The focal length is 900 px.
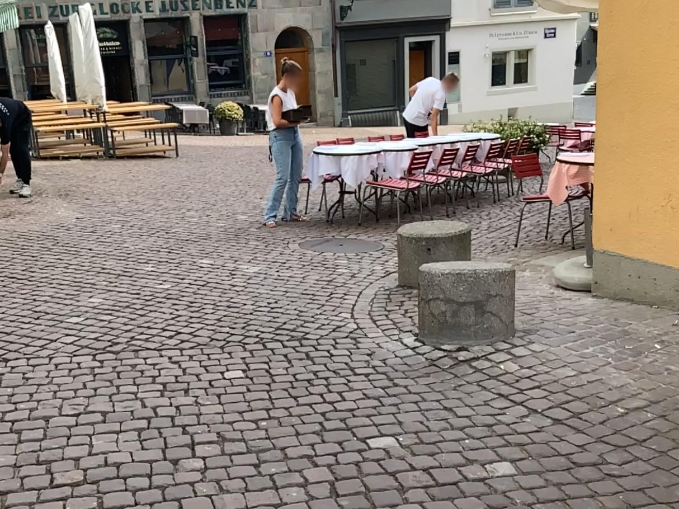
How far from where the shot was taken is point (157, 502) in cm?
289

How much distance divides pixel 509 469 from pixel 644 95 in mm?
2561

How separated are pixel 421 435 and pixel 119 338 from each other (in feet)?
6.44

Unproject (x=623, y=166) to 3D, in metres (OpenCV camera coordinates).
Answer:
(1.56, -0.48, 5.08)

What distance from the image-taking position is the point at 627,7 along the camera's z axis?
4.83m

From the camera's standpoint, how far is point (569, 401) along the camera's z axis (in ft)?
12.3

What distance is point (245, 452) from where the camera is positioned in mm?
3287

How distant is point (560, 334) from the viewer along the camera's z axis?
15.1ft

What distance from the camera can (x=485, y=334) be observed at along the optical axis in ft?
14.9

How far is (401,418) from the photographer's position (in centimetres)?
360

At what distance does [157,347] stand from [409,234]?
1.48m

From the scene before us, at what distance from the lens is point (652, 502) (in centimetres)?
287

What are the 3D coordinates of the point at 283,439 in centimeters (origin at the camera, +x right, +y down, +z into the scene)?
(-21, 71, 340)

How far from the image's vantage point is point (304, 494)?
9.66 feet

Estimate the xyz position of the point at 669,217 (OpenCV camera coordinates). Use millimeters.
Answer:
(1727, -191, 4825)
